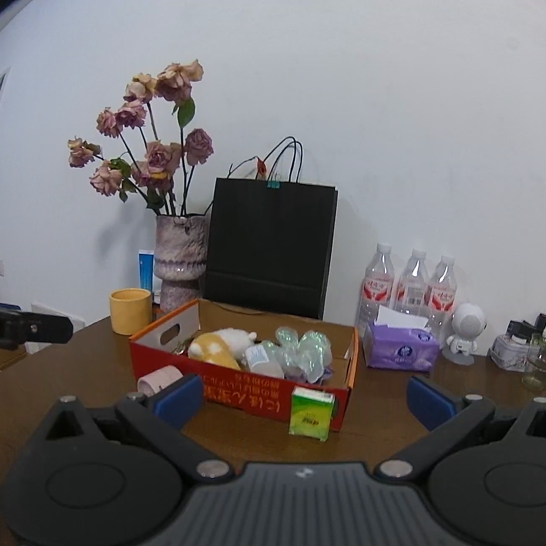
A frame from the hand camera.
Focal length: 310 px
**If someone at the camera is told to take the rightmost of the two, which do they pick, the plush toy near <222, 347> or the green packet near <311, 406>?
[A] the plush toy [B] the green packet**
B

**If the white bottle near <376, 289> and the plush toy swapped places, would the white bottle near <376, 289> end up farther left in the picture?
[A] yes [B] no**
A

**Which direction, left or right, would a camera pan that heads toward the white bottle near <376, 289>?
[A] left [B] right**
B

**Turn the image a quarter turn counterclockwise. Which of the white bottle near <376, 289> or the green packet near <311, 406> would then be further right?
[A] the white bottle [B] the green packet**
B

